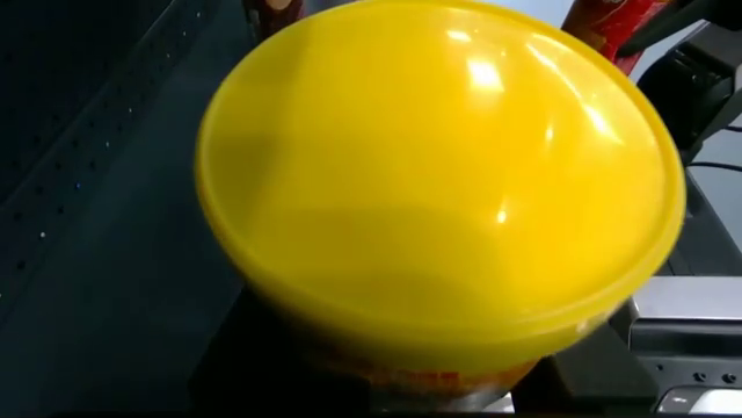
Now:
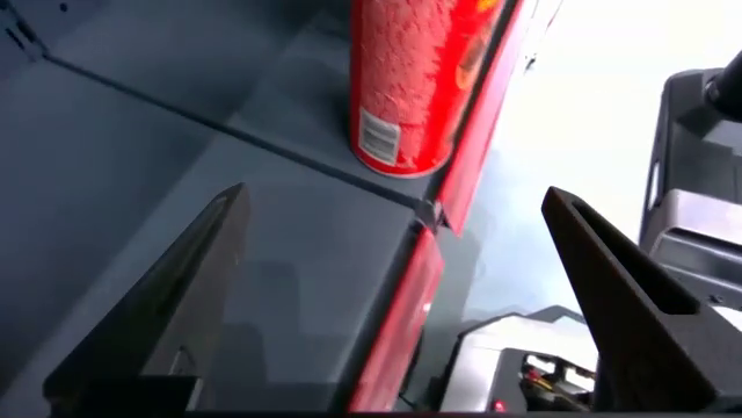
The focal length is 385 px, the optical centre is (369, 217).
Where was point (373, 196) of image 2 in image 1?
out of view
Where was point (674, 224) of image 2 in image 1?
[637, 316]
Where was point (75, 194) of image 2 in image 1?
out of view
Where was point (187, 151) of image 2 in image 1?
out of view
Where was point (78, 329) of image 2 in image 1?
out of view
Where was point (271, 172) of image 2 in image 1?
out of view
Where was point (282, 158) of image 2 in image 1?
out of view
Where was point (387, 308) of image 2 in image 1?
out of view
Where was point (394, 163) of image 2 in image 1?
out of view
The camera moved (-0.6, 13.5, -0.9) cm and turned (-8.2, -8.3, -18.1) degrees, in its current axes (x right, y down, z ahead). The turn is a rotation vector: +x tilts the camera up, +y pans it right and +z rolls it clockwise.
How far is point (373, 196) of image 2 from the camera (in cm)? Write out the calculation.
Same point in image 1: out of view, so can't triangulate
Depth by eye ≈ 23.2 cm
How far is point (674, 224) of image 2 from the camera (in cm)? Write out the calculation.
Same point in image 1: (637, 316)
Lens distortion: small
With the camera's turn undone = (637, 316) rotated by (8.2, 8.3, 18.1) degrees = (673, 359)
Parallax in y = 359 − 224 = 135 px
Pixels from centre = 359 − 217 = 142 px
Depth = (focal length × move down − pixels from centre × move ahead) ÷ parallax = (385 × 13.5 − 142 × (-0.9)) ÷ 135 = (5197.5 − (-127.8)) ÷ 135 = 5325.3 ÷ 135 = 39.4 cm
